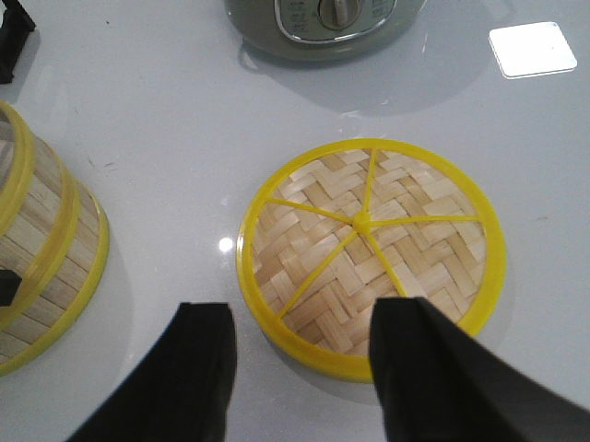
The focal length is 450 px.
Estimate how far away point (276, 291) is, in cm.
36.8
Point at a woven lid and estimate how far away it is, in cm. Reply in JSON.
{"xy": [361, 221], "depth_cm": 36.7}
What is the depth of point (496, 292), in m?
0.344
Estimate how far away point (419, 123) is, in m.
0.468
